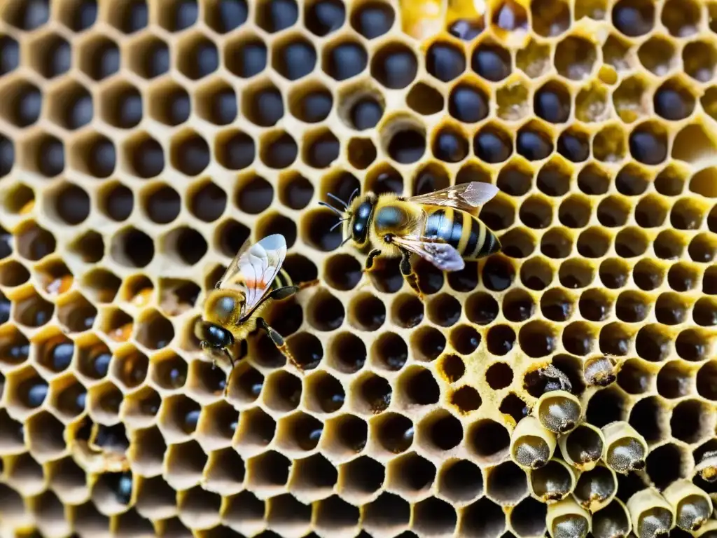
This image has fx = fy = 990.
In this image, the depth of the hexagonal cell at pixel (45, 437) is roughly 0.103 m.
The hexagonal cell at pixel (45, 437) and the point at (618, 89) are 0.069 m apart.
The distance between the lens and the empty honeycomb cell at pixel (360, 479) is 0.100 m.
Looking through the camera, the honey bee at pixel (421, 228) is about 0.092 m away.
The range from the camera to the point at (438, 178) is 0.098 m.
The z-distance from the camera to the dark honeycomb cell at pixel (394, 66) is 0.099 m.
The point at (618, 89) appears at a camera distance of 0.097 m.
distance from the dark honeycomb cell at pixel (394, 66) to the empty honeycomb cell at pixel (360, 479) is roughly 0.042 m
